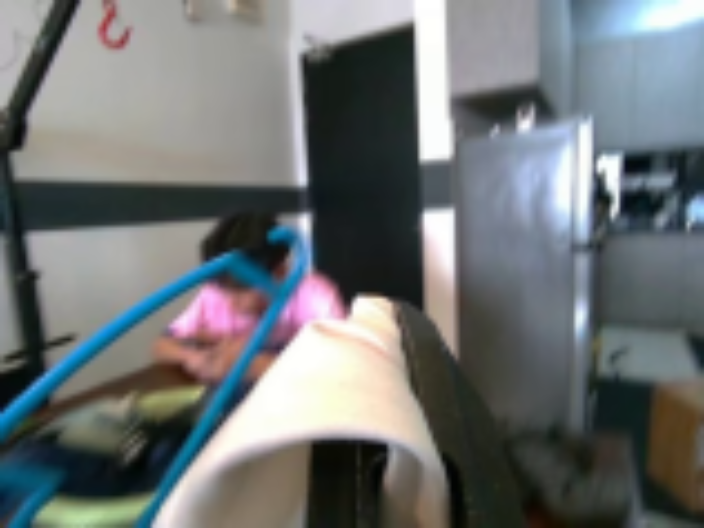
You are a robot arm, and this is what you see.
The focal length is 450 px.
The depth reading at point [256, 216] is 940 millimetres.
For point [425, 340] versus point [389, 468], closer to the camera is point [389, 468].
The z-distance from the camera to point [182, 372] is 960 millimetres.
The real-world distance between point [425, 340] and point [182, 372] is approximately 980 millimetres.
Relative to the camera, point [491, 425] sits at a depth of 72 millimetres.
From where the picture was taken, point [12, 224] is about 1078 millimetres away.
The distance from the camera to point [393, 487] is 63 millimetres.
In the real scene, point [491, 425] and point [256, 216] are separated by 904 millimetres, point to point.
